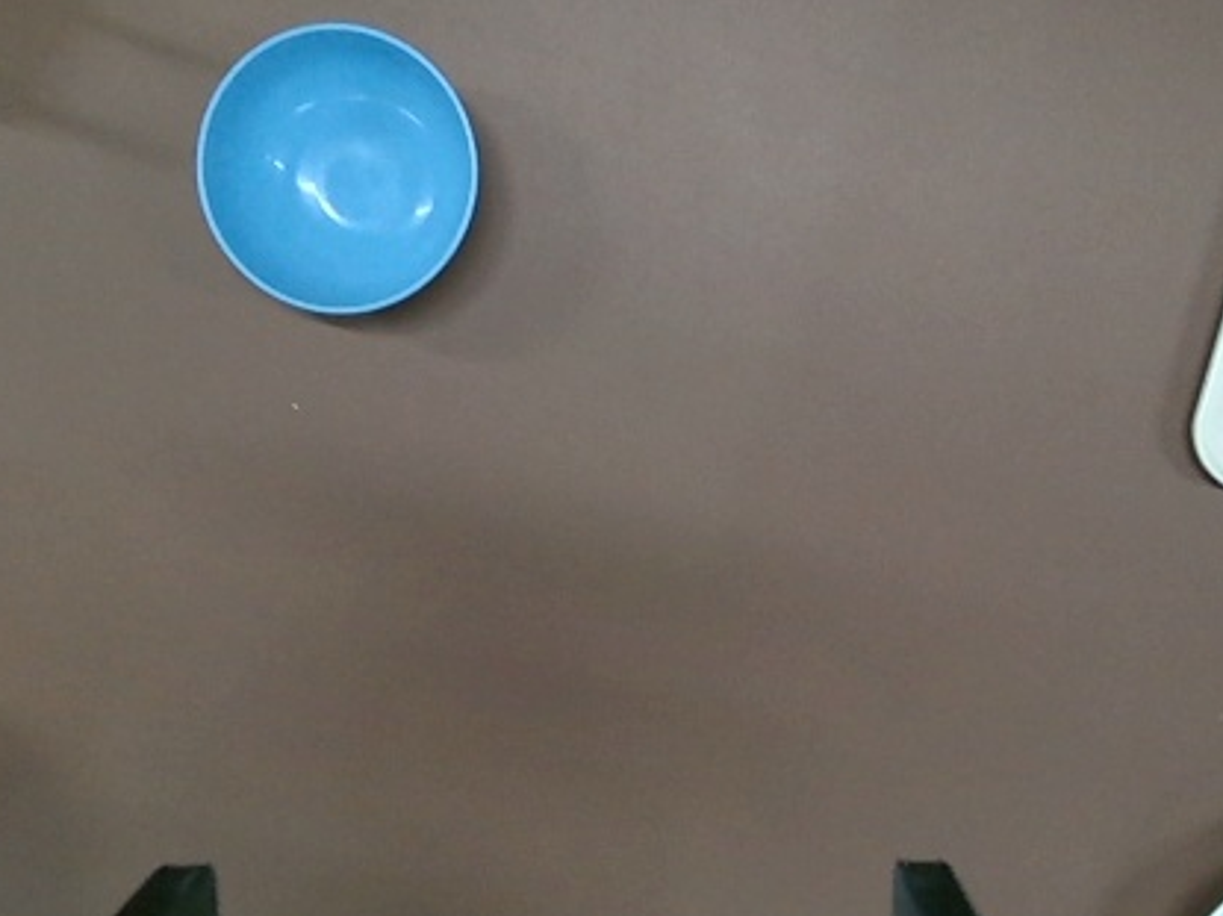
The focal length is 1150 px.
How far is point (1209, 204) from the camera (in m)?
0.57
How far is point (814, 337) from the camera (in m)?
0.59
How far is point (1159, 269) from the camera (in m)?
0.58
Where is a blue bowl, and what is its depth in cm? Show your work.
Position in the image: (337, 148)
Opposite edges: (337, 25), (337, 313)
Apparent size = 313 - 25 = 288 px
Real size ~ 13.6 cm
Depth = focal length * real size / apparent size = 1150 * 13.6 / 288 = 54.3 cm
